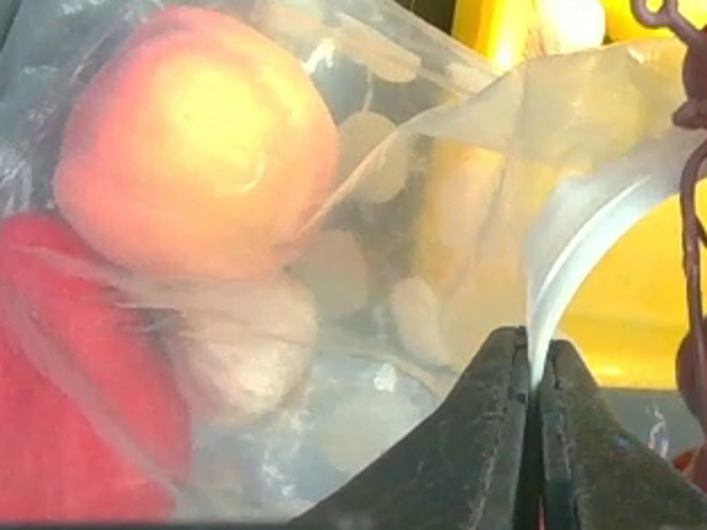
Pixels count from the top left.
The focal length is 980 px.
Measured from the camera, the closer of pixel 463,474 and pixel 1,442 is pixel 463,474.
